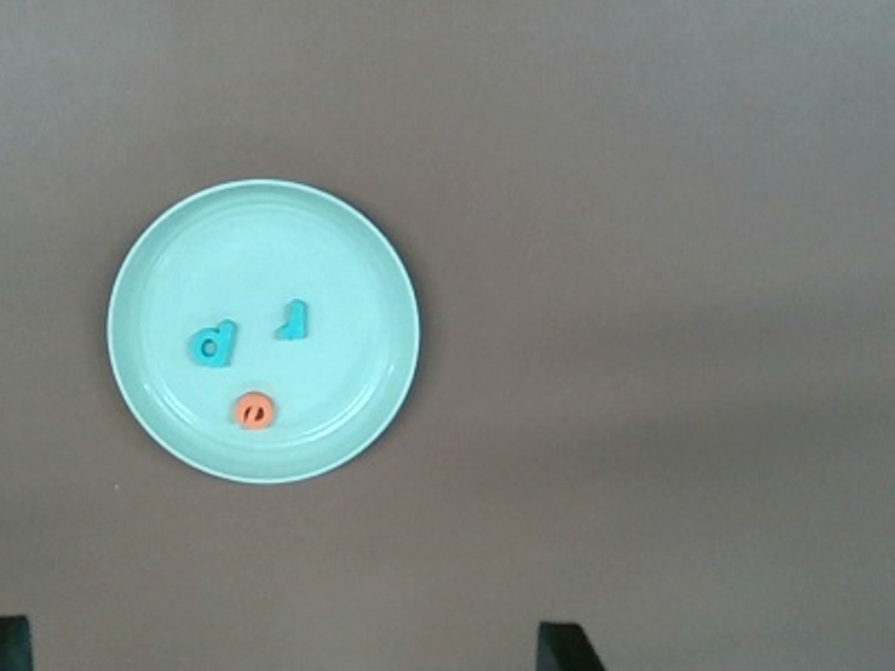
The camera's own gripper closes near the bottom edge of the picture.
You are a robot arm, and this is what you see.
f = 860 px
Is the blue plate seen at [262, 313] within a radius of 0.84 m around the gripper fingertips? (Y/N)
Y

